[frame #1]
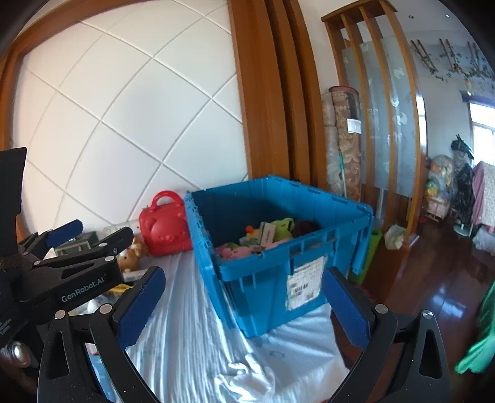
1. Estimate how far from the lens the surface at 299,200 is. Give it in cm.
67.0 centimeters
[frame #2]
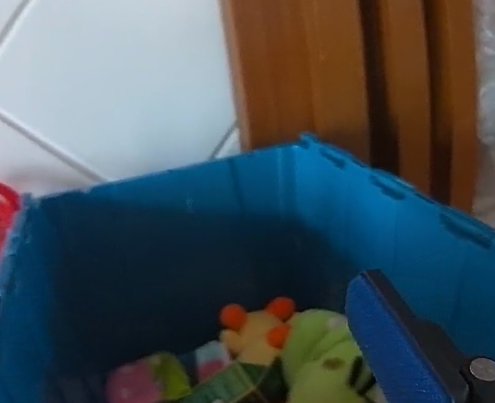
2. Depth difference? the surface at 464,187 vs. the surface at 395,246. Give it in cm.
42.6 centimeters
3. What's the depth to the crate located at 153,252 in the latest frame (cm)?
61.6 centimeters
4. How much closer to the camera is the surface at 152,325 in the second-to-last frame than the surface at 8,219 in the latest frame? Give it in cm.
13.0 centimeters
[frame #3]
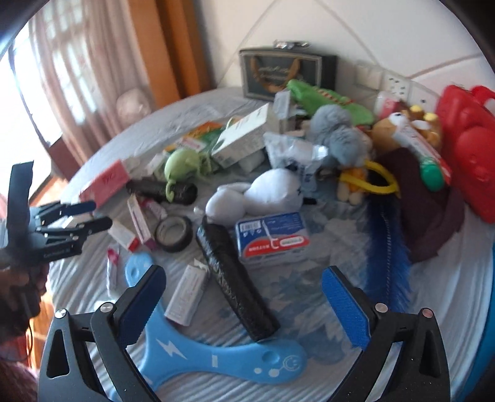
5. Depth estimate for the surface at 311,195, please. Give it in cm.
27.6 centimeters
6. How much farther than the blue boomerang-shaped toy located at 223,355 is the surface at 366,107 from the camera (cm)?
25.5 centimeters
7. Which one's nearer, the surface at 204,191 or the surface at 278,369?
the surface at 278,369
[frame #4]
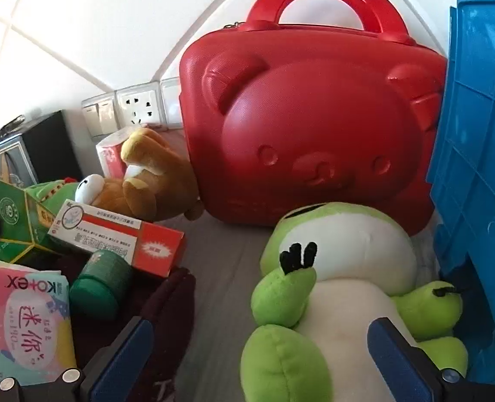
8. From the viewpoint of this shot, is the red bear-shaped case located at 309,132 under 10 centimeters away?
no
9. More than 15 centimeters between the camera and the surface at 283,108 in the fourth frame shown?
yes
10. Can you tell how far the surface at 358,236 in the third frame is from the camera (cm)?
22.6 centimeters
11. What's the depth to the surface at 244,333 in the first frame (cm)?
44.1 centimeters
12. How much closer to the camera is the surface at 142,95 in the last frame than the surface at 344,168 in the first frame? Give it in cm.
72.9 centimeters
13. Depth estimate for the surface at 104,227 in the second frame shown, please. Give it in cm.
58.6 centimeters
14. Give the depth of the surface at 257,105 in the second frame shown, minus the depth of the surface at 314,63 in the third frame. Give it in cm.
35.7 centimeters
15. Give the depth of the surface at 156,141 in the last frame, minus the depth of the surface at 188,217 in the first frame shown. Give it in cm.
-31.7 centimeters
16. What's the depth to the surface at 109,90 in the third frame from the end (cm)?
71.5 centimeters
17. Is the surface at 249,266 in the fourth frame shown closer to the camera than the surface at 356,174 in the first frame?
yes
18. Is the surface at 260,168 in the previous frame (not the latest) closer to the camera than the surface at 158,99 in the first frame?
yes
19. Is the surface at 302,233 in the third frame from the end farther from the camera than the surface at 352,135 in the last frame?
yes
